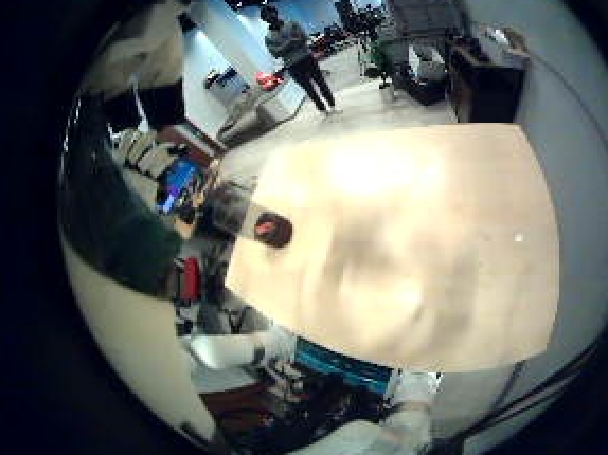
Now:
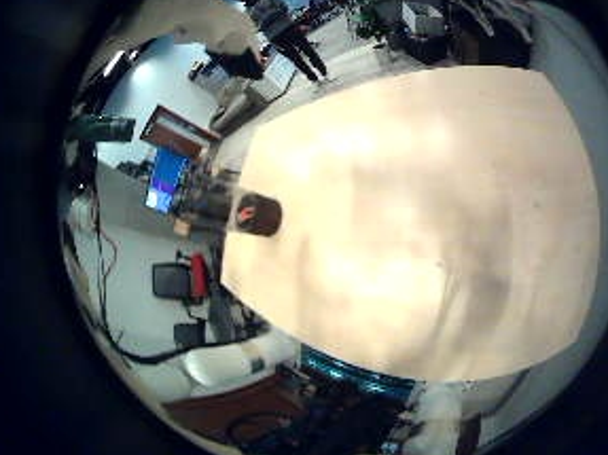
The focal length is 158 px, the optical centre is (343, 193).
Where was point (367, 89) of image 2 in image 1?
[369, 140]
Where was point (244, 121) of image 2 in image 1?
[251, 137]
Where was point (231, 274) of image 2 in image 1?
[237, 276]
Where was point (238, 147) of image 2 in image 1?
[242, 161]
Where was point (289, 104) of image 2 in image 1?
[297, 129]
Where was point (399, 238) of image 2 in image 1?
[382, 257]
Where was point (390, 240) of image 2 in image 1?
[376, 258]
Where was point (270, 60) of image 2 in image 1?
[283, 83]
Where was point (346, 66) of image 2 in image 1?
[352, 100]
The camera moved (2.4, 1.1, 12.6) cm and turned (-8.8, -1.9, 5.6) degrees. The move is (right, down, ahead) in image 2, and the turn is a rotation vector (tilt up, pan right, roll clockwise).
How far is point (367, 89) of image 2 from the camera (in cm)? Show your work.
Same point in image 1: (369, 140)
Lens distortion: too large to triangulate
Depth by eye: about 43.8 cm
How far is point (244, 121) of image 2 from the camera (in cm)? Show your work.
Same point in image 1: (251, 137)
Lens distortion: too large to triangulate
Depth by eye: about 287.3 cm
